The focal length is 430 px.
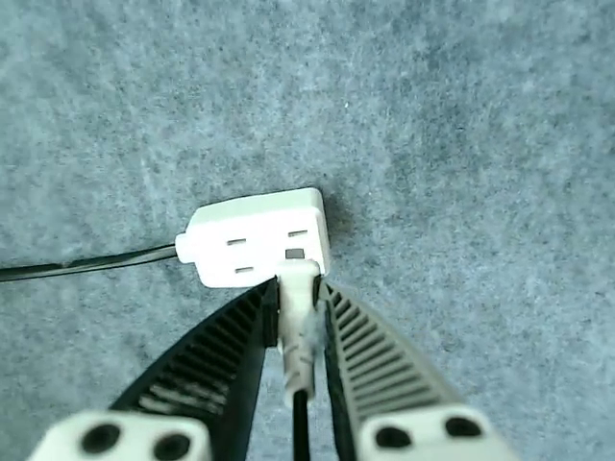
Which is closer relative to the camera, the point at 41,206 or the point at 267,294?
the point at 267,294

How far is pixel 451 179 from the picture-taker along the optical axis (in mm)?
164

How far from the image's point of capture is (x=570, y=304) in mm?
195

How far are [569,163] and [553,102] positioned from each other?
2.6 centimetres

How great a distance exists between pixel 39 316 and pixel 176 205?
0.083 meters

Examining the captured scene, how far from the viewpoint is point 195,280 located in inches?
7.11

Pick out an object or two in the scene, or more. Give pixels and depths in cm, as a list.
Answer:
- white outlet [252, 235]: 15.0 cm

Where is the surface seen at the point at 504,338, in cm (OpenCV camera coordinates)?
(9.1, 5.0, 20.2)

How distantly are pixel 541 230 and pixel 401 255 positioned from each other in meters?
0.057

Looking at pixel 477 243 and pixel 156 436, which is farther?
pixel 477 243

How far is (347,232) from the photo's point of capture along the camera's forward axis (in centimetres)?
17.4

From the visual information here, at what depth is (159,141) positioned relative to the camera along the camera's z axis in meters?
0.153

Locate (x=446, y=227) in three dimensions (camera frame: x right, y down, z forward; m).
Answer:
(0.055, -0.002, 0.173)

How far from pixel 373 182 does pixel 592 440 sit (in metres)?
0.199

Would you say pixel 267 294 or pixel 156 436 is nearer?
pixel 156 436

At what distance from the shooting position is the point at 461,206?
0.556 ft

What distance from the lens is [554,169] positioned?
0.165 meters

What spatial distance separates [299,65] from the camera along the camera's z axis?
0.467 feet
